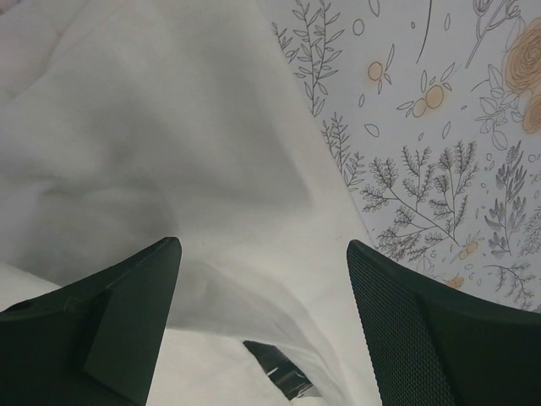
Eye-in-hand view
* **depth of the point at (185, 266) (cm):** 16.9
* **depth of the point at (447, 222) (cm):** 22.9
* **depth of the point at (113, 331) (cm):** 8.6
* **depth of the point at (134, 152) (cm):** 13.7
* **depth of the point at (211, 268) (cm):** 18.0
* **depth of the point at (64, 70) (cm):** 11.7
